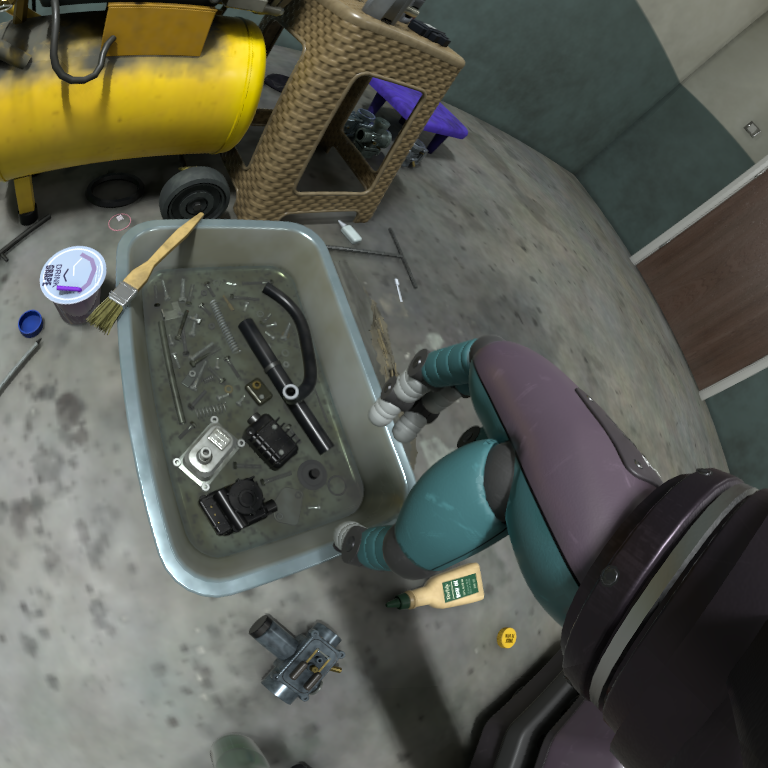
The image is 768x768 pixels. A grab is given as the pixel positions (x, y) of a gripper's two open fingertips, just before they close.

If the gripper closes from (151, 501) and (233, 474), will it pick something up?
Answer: No

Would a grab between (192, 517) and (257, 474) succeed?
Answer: Yes

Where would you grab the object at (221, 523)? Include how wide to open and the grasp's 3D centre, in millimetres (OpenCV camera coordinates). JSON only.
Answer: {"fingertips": [[222, 475], [253, 536]], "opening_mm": 68, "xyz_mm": [-145, 121, 352]}

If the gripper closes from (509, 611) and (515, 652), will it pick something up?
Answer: No

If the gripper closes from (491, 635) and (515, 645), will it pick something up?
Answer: Yes

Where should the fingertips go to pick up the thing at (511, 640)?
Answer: [[501, 654], [507, 620]]

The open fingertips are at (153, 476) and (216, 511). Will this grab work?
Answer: No

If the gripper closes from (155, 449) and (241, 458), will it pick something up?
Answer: No

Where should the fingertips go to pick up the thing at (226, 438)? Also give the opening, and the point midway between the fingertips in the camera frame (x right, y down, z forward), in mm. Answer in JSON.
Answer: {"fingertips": [[189, 433], [231, 470]], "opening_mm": 57, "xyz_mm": [-175, 69, 359]}

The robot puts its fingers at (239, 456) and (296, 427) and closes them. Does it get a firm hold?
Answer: Yes

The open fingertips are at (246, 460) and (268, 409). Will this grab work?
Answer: No

